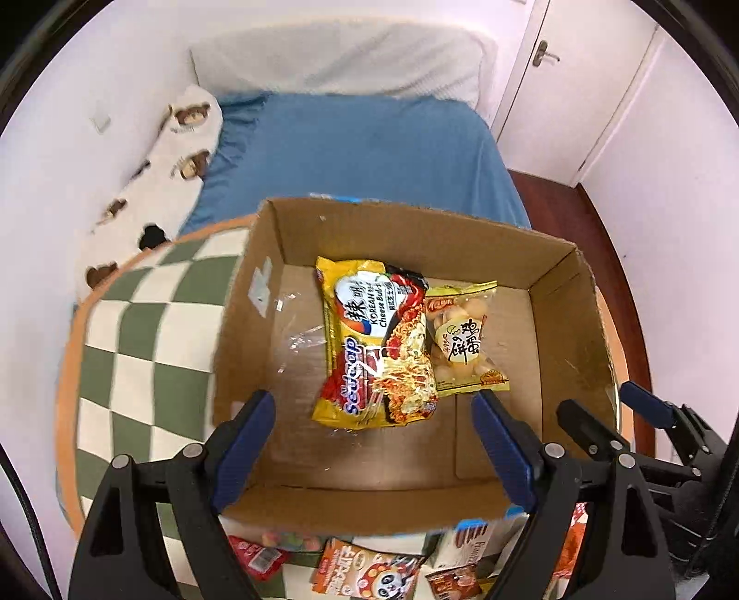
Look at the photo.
Query: Could you estimate how far the yellow-and-red instant noodle packet near <374, 342> is from the camera, in cm? Round it.
Result: 25
Query: Tell me the distance between the camera and the open brown cardboard box near <407, 231>. (Unit: cm) Round it.
Result: 26
Query: how far away is the green-and-white checkered worktop near <139, 333> from the open brown cardboard box near <407, 231>
(Unit: cm) Round it.
Result: 32
Query: Give me the range from the camera to the green-and-white checkered worktop near <139, 333>. (Unit: cm) Round it.
Result: 26
Query: Which has the lower depth value, the spot at <315, 465> or the spot at <453, 325>?
Result: spot at <315, 465>
Query: Compute the depth of the spot at <310, 465> in camera coordinates. (Unit: cm) Round it.
Result: 24
Query: What's the distance from my viewpoint to the spot at <186, 436>, in cm? Round it.
Result: 23
